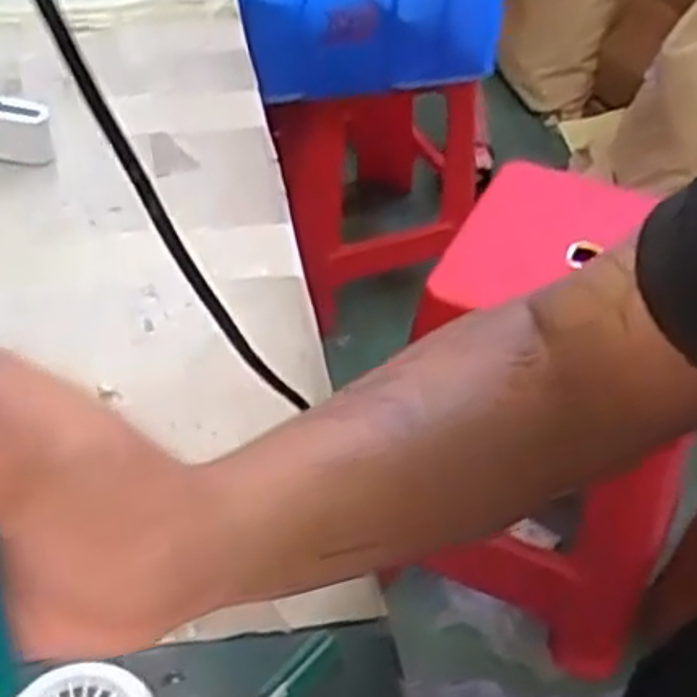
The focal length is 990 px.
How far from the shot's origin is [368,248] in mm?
1615

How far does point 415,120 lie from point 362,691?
1533mm

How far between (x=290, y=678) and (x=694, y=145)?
1449mm

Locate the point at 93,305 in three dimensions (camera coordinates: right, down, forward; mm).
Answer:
(-159, -27, 611)

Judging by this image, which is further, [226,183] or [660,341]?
[226,183]

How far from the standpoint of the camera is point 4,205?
2.254 feet

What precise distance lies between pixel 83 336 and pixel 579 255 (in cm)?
66.6

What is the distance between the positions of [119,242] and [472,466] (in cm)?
35.4

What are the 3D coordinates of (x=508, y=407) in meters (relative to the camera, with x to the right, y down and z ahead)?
(0.062, 0.023, 0.394)

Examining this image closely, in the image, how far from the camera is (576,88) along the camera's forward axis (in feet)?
7.32

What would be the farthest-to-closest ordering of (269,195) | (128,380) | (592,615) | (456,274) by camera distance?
(592,615)
(456,274)
(269,195)
(128,380)

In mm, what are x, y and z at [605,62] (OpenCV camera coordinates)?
(558, -625, 2227)

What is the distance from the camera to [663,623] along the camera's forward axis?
1.10 metres

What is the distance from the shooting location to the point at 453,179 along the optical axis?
1.64 metres

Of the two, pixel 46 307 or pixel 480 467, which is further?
pixel 46 307

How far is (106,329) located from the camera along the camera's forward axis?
592 mm

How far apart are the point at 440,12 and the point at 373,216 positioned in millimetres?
612

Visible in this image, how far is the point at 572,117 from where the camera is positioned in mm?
2250

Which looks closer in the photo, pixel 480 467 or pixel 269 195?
pixel 480 467

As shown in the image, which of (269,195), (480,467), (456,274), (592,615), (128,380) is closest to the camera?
(480,467)

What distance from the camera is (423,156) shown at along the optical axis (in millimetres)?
1938

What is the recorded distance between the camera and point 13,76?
79.8cm

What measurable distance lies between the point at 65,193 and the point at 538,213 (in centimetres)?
61.1
